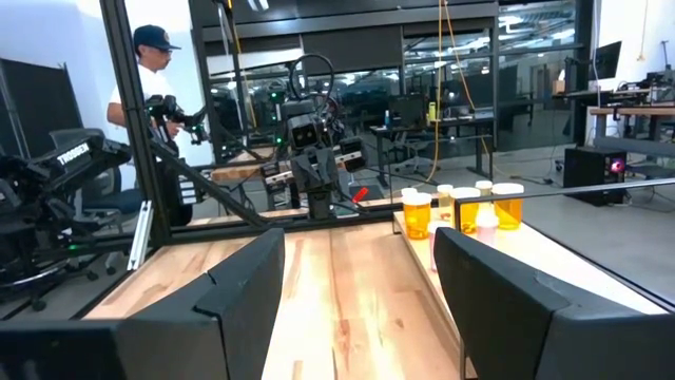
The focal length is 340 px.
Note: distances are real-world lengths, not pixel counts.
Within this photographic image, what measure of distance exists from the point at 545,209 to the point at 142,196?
128.24 inches

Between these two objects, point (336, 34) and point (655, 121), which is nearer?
point (655, 121)

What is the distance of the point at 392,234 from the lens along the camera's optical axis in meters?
0.698

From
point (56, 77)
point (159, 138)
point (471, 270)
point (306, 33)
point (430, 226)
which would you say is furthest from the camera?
point (306, 33)

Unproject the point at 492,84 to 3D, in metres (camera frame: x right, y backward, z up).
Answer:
(1.865, -4.079, 1.203)

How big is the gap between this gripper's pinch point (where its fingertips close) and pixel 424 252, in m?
0.414

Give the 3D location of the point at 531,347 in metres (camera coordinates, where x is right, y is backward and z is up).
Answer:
(0.038, -0.066, -0.031)

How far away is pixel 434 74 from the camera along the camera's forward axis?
4017 mm

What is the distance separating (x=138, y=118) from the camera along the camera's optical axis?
2.250 feet

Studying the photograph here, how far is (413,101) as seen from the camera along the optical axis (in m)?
3.967

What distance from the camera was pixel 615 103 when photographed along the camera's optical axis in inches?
124.69

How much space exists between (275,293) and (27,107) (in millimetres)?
3570

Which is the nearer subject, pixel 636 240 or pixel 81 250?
pixel 81 250

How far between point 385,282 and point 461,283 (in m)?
0.439

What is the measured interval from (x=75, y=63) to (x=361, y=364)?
3806 millimetres

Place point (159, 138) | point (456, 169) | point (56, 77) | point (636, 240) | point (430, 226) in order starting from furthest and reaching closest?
point (456, 169)
point (56, 77)
point (636, 240)
point (159, 138)
point (430, 226)

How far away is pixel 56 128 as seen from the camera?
9.568 ft

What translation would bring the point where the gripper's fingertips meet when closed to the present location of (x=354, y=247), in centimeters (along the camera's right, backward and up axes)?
(2.7, -54.8, -9.8)

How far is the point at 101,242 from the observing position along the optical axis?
0.773 meters

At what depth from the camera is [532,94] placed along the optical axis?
414.4 centimetres

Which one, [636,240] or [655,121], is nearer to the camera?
[636,240]

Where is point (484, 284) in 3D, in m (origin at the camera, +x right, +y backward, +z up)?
(0.035, -0.081, -0.023)

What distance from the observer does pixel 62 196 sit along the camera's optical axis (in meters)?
0.749

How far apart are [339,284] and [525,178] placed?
384.1 centimetres

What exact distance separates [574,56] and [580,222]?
2463 mm

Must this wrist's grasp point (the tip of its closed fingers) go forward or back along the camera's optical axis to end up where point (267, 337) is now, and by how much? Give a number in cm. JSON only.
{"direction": "back", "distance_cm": 2.5}

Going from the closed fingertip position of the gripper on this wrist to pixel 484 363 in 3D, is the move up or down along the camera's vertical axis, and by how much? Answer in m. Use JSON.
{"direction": "down", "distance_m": 0.024}
